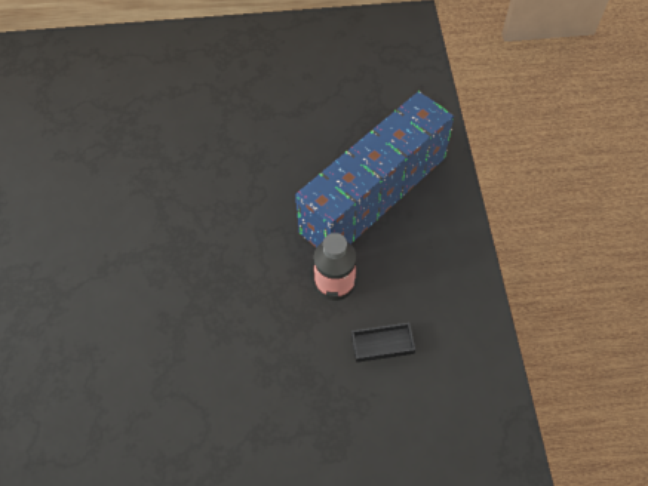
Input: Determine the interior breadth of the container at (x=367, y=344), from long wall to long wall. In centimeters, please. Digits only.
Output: 3.3
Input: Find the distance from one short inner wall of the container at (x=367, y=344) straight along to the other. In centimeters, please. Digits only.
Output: 7.2
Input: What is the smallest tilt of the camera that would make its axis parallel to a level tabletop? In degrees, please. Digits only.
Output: 61
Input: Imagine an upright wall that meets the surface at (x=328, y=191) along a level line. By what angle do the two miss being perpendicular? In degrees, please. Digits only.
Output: 0
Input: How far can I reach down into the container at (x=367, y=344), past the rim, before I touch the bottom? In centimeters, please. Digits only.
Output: 1.3
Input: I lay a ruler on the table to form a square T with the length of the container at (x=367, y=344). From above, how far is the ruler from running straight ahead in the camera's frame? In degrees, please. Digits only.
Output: 8
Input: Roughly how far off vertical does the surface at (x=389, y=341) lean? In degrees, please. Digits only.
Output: 90
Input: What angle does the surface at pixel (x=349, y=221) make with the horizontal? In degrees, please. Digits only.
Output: 90
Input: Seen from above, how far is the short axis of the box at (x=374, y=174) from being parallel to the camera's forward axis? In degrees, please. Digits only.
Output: 45
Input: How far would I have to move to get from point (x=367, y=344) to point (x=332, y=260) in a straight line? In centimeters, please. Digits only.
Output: 12.8
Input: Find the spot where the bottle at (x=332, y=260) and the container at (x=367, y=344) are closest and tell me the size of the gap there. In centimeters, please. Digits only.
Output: 5.2
